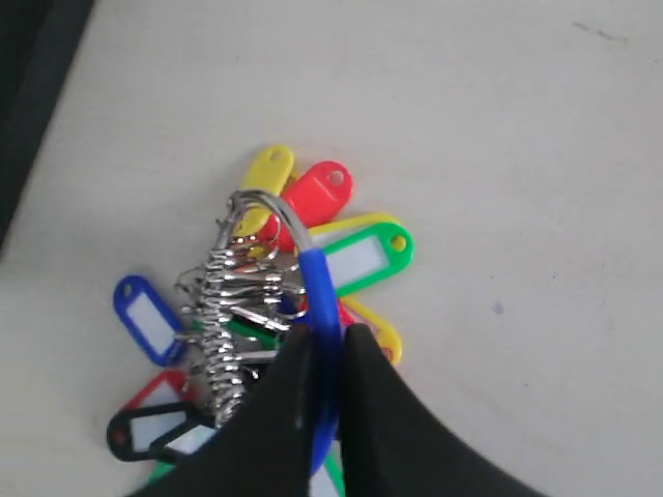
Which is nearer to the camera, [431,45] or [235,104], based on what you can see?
[431,45]

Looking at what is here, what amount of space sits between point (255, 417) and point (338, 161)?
16.0cm

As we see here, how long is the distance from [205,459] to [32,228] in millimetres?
240

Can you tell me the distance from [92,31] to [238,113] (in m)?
0.10

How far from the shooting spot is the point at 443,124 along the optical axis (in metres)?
0.22

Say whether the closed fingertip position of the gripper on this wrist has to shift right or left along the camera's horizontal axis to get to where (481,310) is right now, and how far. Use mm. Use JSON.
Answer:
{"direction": "right", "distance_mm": 60}

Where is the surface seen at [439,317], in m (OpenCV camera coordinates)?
(0.044, 0.036, 0.205)

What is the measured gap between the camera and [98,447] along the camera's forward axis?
233 millimetres

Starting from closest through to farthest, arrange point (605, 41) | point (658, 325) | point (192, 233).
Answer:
point (658, 325)
point (605, 41)
point (192, 233)

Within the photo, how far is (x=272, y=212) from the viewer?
207 mm

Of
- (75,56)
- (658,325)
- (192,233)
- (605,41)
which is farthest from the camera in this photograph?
(75,56)

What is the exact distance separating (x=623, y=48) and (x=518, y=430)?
0.15 m

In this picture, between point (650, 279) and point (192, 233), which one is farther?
point (192, 233)

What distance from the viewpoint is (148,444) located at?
0.21 meters

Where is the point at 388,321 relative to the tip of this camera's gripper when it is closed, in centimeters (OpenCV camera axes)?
(2.5, 0.7, 8.9)

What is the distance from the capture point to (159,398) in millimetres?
220

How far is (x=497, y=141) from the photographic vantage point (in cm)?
21.0

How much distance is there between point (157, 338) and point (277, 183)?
0.288 ft

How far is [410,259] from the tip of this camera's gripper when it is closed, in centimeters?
9.3

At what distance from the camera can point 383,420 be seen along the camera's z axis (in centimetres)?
7.8

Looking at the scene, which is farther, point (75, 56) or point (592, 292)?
point (75, 56)

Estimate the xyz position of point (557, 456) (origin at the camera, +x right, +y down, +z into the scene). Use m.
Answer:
(0.083, 0.083, 0.187)

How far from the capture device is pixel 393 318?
0.687ft

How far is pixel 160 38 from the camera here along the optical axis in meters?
0.26

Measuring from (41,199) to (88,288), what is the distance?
56 mm

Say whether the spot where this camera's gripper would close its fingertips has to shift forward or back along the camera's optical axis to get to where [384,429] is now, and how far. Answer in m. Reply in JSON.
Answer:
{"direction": "back", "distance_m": 0.045}

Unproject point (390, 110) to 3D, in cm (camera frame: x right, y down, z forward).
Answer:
(2.6, -5.1, 22.4)
